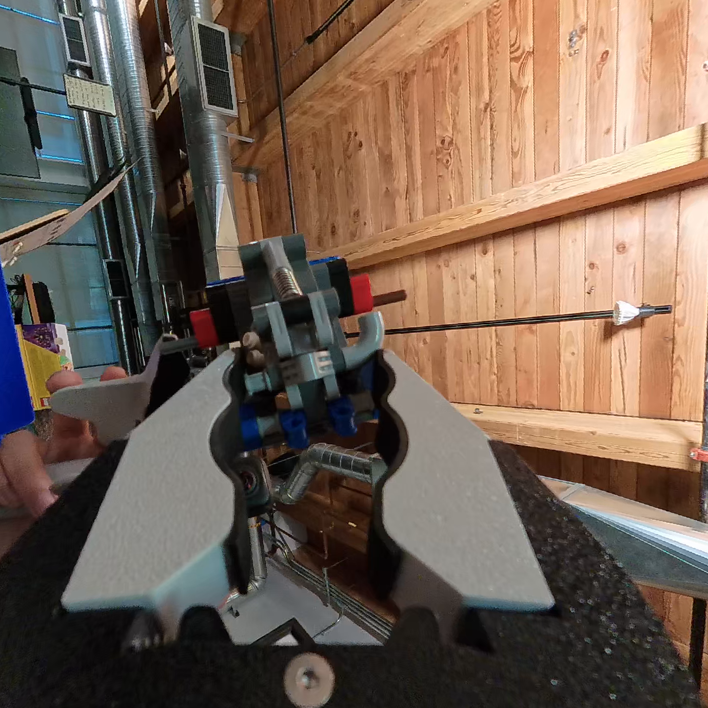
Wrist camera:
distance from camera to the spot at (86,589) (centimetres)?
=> Depth: 5.6 centimetres.
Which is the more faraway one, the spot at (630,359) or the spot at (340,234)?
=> the spot at (340,234)
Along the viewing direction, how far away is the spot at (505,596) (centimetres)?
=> 6.2 centimetres, roughly.
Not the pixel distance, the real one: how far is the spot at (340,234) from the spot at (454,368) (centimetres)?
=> Somewhere around 158.6 centimetres.
